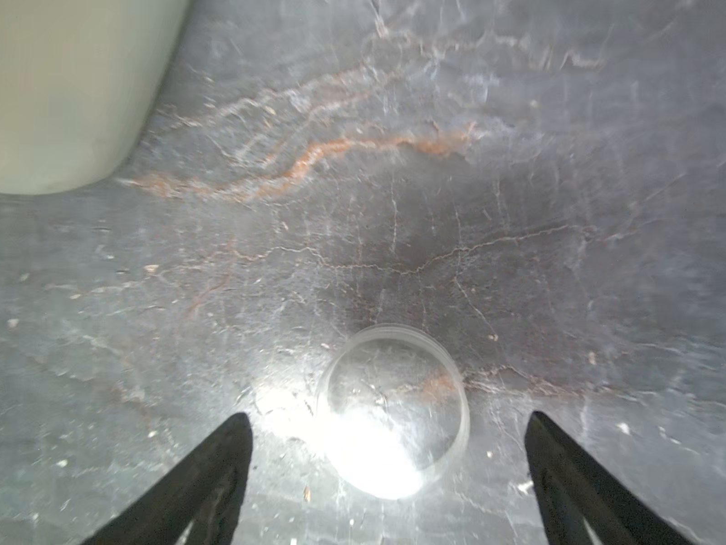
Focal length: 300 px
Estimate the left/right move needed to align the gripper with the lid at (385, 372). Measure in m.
Maybe 0.003 meters to the left.
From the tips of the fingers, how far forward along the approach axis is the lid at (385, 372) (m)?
Something like 0.042 meters.
